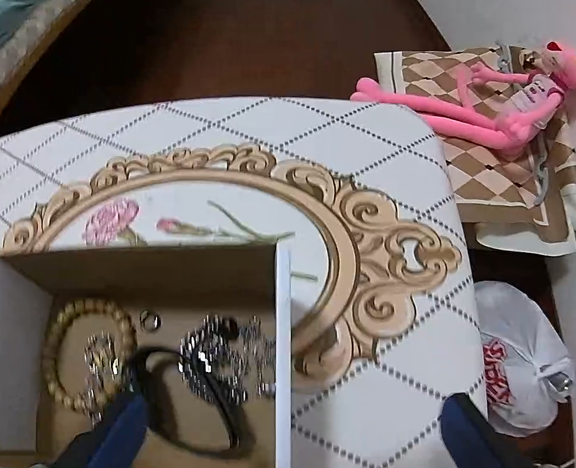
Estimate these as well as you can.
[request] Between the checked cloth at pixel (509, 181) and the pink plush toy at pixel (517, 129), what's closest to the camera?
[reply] The pink plush toy.
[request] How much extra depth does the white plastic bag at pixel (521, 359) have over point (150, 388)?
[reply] 269 millimeters.
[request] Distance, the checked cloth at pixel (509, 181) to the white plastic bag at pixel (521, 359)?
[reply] 314 millimeters.
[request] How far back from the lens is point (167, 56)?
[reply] 1160 millimeters.
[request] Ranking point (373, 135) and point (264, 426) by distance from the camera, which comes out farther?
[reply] Point (373, 135).
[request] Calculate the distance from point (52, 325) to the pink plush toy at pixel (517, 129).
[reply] 639 millimeters.
